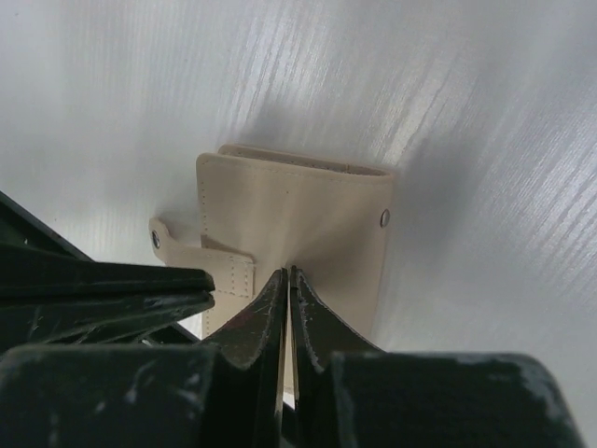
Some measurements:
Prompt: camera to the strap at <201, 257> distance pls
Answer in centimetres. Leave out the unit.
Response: 16

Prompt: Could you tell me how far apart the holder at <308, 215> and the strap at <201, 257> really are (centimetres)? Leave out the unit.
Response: 5

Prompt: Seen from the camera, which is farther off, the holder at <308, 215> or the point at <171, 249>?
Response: point at <171, 249>

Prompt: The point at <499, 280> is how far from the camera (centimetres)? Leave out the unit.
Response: 13

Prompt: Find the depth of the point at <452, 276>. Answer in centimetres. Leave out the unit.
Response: 13

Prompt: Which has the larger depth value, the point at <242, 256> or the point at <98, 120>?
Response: point at <98, 120>

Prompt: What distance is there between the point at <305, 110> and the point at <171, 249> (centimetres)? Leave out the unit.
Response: 9

